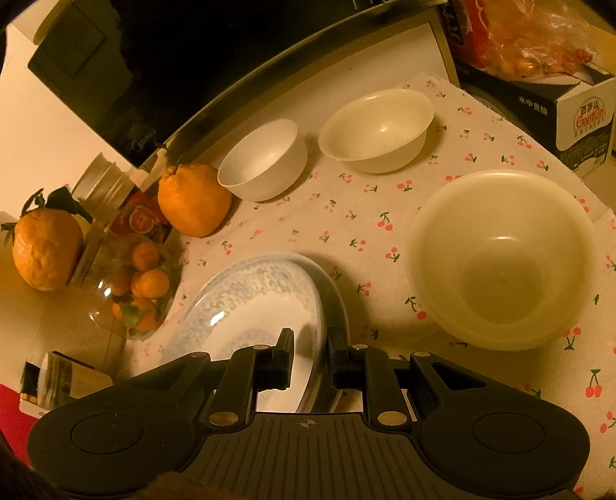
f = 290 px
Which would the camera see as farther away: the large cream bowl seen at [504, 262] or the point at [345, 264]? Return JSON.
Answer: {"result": "point at [345, 264]"}
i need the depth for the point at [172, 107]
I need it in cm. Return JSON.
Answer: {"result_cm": 26.7}
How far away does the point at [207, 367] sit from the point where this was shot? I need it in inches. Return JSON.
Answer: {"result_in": 3.3}
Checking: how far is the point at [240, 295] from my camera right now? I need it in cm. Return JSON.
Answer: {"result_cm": 21.0}
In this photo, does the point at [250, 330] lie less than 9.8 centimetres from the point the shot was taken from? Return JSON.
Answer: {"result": false}
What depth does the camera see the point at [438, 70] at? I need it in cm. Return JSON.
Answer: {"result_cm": 33.0}
